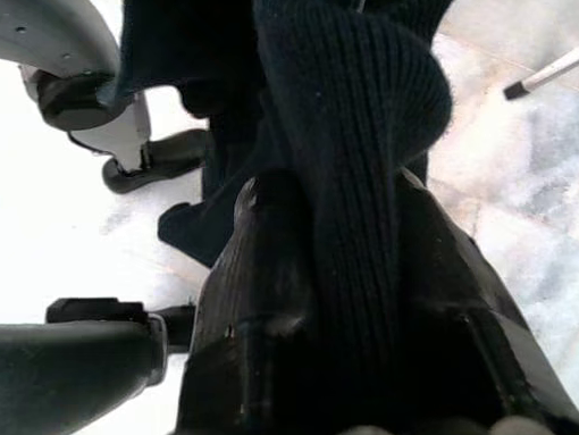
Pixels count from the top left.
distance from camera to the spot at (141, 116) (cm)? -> 49.9 cm
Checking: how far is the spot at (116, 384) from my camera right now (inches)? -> 13.6 in
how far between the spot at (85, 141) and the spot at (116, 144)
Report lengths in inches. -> 2.0 in
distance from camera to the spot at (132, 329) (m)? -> 0.386 m
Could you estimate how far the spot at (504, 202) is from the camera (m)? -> 0.757 m
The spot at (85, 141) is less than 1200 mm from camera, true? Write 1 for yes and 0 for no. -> 1
